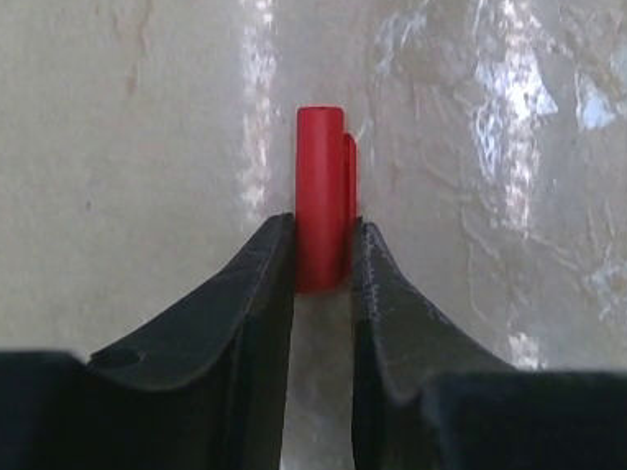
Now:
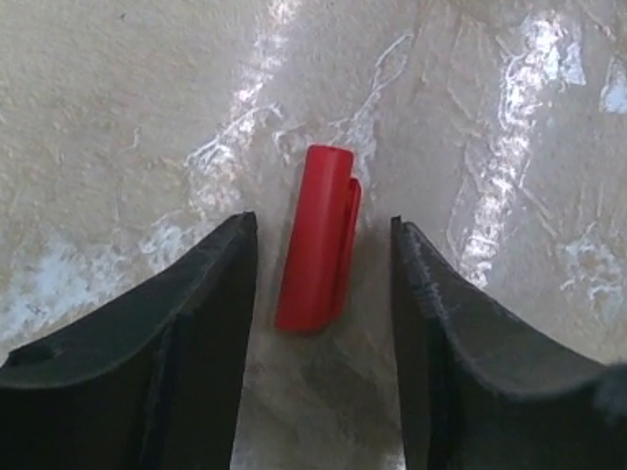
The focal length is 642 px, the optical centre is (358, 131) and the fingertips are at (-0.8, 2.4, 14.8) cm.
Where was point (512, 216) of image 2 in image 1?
[529, 265]
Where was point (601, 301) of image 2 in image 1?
out of view
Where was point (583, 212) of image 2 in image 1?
[597, 237]
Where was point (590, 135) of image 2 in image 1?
[579, 159]
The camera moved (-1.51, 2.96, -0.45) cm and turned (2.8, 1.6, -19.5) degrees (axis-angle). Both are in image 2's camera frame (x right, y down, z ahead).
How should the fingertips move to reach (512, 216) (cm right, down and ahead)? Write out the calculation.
In image 1: (529, 265)
Lens distortion: small
With the camera's turn undone = (529, 265) rotated by (-2.8, -1.6, 19.5) degrees = (452, 344)
Shift in y = 344 - 216 = 128 px
Pixels from centre = 344 - 131 = 213 px
Depth = (focal length × move down - pixels from centre × move ahead) / shift = (642 × 2.96 - 213 × (-0.45)) / 128 = (1900.32 - (-95.85)) / 128 = 1996.17 / 128 = 15.6 cm
Right of the camera = (x - centre x) × depth / focal length = (512 - 358) × 15.6 / 642 = 3.7 cm
Down from the camera = (y - centre y) × depth / focal length = (216 - 131) × 15.6 / 642 = 2.1 cm
From the fingertips = (right, down, depth) - fingertips = (3.7, 2.1, 15.6) - (-0.8, 2.4, 14.8) = (4.5, -0.3, 0.8) cm
Would closing now pinch that exact spot? maybe
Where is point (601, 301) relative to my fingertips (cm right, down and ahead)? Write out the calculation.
In image 1: out of view, so can't triangulate
Estimated depth ≈ 15.5 cm
Right of the camera = (x - centre x) × depth / focal length = (601 - 358) × 15.5 / 642 = 5.9 cm
Down from the camera = (y - centre y) × depth / focal length = (301 - 131) × 15.5 / 642 = 4.1 cm
From the fingertips = (right, down, depth) - fingertips = (5.9, 4.1, 15.5) - (-0.8, 2.4, 14.8) = (6.7, 1.7, 0.7) cm
Would closing now pinch that exact spot? no
